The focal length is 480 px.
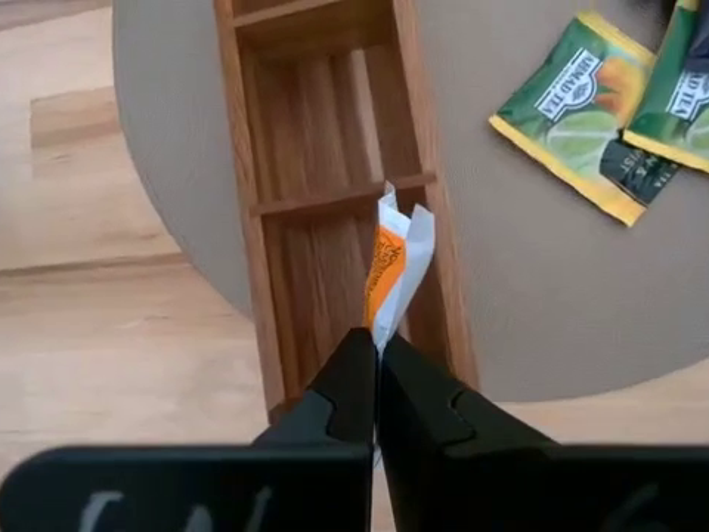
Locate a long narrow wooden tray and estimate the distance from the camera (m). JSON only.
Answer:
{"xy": [327, 178], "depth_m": 0.222}

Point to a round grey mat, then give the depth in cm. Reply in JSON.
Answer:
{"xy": [563, 281], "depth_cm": 21.5}

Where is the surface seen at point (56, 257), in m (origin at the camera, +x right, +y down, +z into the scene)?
(-0.159, -0.004, 0.246)

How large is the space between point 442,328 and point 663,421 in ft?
0.362

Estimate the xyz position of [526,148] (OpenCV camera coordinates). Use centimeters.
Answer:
(7.6, -5.2, 21.5)

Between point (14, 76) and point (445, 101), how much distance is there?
0.235 metres

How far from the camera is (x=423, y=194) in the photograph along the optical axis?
0.581ft

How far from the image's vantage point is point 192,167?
9.39 inches

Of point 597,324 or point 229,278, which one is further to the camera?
point 229,278

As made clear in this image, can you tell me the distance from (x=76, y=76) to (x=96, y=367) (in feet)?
0.513

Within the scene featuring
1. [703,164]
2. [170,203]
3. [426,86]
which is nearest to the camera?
[426,86]

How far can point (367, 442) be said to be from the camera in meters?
0.060

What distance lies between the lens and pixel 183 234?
238 mm

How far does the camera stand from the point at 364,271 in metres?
0.217

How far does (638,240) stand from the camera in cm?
21.2

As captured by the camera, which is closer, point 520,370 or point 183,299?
point 520,370

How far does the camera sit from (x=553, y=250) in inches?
8.51

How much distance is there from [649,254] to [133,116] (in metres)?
0.256

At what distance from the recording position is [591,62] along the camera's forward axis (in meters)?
0.211

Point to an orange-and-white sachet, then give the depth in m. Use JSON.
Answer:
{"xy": [393, 266], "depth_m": 0.104}
